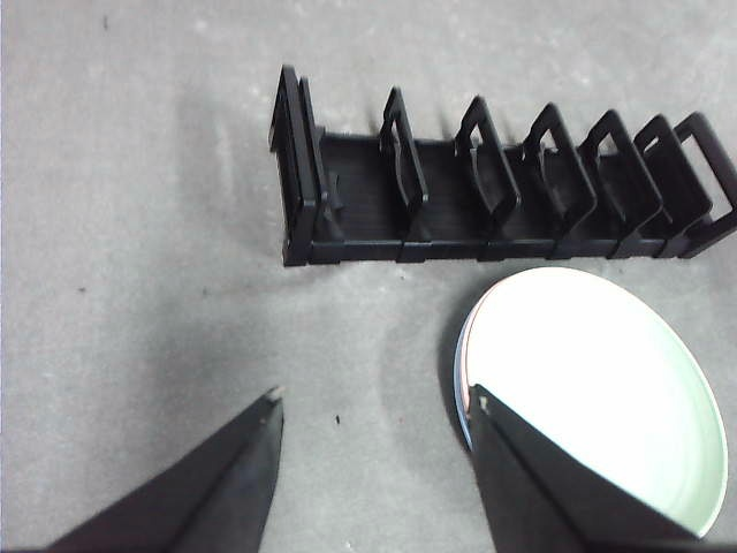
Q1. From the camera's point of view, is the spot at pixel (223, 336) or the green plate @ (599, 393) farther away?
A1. the green plate @ (599, 393)

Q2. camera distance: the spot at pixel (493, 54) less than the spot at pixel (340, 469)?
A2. no

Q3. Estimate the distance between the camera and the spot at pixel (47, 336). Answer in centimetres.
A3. 31.1 centimeters

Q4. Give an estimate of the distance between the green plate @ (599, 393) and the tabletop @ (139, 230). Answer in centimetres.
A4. 35.4 centimeters

